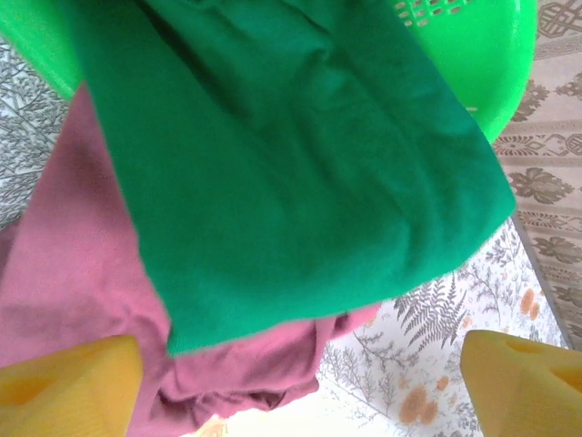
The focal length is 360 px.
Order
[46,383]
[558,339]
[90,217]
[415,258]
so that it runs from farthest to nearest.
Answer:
[558,339] > [415,258] > [90,217] > [46,383]

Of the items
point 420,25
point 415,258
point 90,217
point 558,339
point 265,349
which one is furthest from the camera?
point 558,339

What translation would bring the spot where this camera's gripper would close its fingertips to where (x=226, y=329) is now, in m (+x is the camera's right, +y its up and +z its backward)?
(-0.021, 0.002, -0.010)

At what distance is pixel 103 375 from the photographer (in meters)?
0.078

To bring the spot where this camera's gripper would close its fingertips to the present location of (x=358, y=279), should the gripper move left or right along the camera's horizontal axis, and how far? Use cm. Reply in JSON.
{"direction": "right", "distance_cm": 2.2}

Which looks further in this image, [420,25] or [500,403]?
[420,25]

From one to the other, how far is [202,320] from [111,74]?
79 mm

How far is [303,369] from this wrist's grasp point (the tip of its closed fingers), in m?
0.082

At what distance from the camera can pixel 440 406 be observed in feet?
1.455

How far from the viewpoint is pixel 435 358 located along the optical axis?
417 millimetres

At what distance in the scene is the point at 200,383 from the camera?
0.611ft

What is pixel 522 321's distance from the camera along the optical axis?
1.763ft

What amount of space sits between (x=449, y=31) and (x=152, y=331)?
276mm

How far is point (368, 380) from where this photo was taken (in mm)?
355

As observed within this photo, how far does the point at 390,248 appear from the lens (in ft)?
0.450

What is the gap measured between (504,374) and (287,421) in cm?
27.2

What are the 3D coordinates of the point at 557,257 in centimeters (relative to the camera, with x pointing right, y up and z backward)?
(40.1, -5.8, -53.3)

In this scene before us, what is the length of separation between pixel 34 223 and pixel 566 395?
14.9 centimetres

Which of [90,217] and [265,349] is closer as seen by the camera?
[90,217]

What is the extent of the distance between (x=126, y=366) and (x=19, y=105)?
0.155 m

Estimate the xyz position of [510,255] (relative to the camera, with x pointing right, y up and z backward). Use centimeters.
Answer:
(29.6, -4.9, -48.0)

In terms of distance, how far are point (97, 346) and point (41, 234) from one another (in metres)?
0.060

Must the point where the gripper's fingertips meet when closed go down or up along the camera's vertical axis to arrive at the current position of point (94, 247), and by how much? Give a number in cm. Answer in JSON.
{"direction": "up", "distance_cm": 2.4}

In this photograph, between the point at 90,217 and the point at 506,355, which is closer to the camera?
the point at 506,355

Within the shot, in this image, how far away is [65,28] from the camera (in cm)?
10.1

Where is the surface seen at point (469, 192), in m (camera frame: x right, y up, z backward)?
(0.083, 0.012, -0.166)

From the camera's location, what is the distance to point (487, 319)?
0.474 metres
